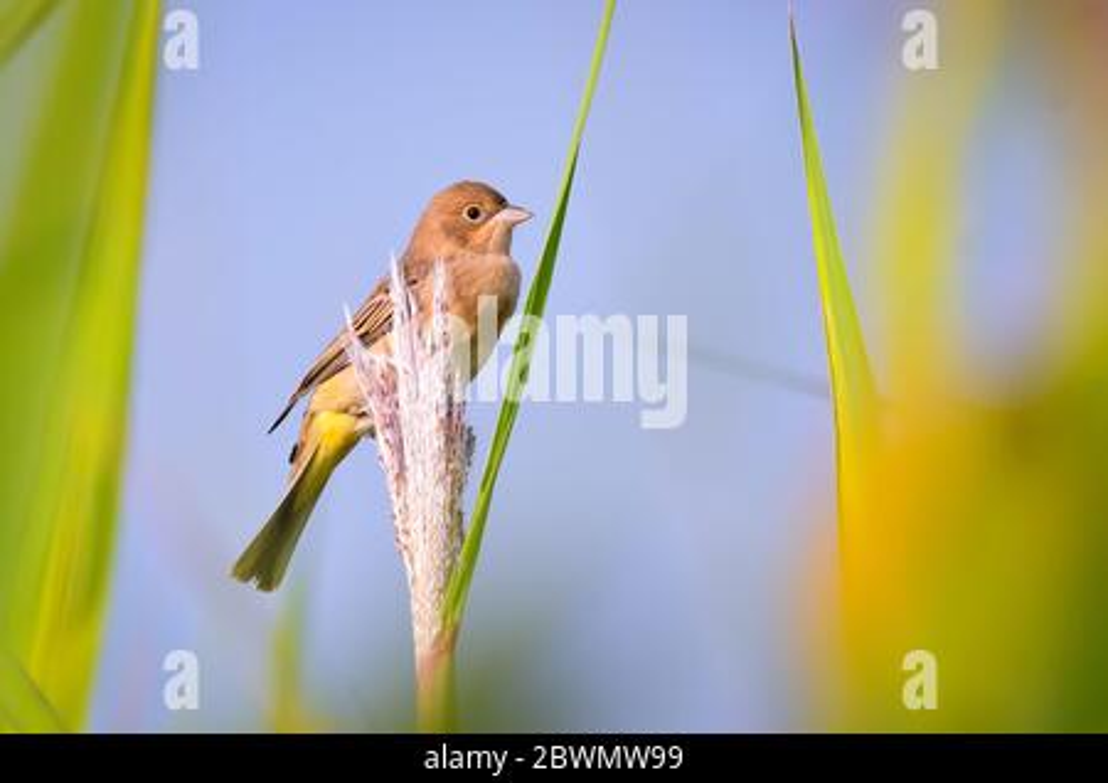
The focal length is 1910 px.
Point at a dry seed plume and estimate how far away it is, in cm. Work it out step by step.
Location: (422, 446)
Endpoints: (397, 264), (432, 658)
Apparent size = √((432 − 397)² + (658 − 264)²) = 396 px
True size ≈ 10.9 cm
Depth = focal length × true size / apparent size = 1910 × 10.9 / 396 = 52.6 cm
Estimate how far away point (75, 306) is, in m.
0.580
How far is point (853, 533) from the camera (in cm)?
57.8
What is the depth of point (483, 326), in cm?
67.1
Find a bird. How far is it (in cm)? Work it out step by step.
Location: (331, 377)
Endpoints: (232, 574), (498, 195)
Apparent size = √((498 − 232)² + (574 − 195)²) = 463 px
True size ≈ 16.3 cm
Depth = focal length × true size / apparent size = 1910 × 16.3 / 463 = 67.2 cm
